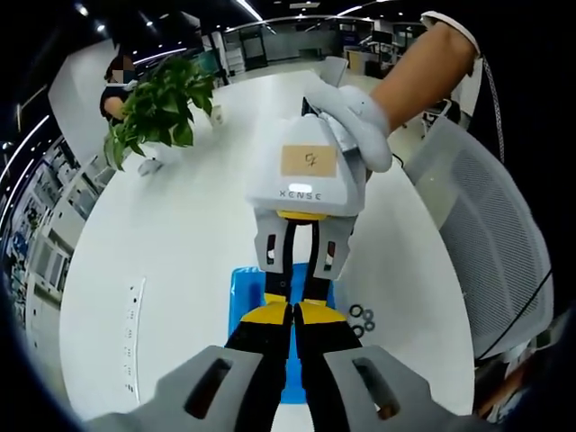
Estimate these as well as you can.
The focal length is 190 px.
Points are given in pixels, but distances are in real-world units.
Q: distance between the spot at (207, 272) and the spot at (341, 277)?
Roughly 213 mm in a straight line.
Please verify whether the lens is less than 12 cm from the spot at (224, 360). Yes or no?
Yes
